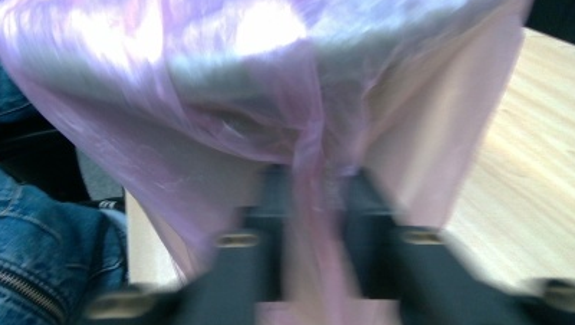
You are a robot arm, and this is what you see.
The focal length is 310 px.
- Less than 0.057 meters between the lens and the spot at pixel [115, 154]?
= no
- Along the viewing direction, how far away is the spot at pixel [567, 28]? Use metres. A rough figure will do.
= 1.37
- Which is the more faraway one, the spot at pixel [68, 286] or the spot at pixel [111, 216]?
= spot at pixel [111, 216]
